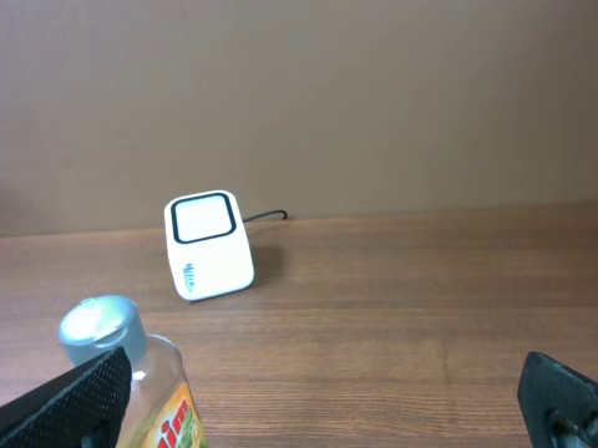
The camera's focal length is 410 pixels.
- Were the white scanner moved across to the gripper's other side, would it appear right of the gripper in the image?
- yes
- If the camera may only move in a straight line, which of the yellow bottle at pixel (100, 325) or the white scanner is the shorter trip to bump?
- the yellow bottle
